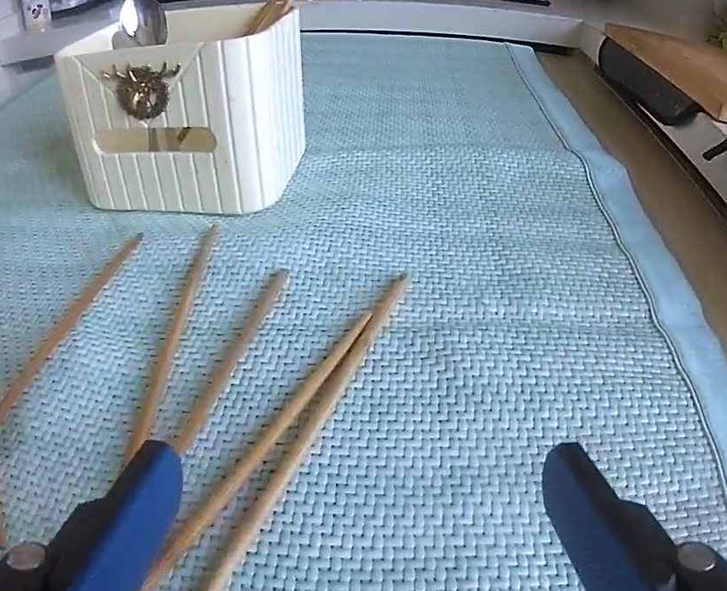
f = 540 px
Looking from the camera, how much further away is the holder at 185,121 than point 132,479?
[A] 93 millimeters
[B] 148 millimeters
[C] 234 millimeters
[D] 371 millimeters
C
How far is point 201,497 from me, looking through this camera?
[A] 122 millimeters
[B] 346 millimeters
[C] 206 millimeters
C
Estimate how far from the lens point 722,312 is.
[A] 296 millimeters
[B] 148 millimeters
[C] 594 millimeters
A
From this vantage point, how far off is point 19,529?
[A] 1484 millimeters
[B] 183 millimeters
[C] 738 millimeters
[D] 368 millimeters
B
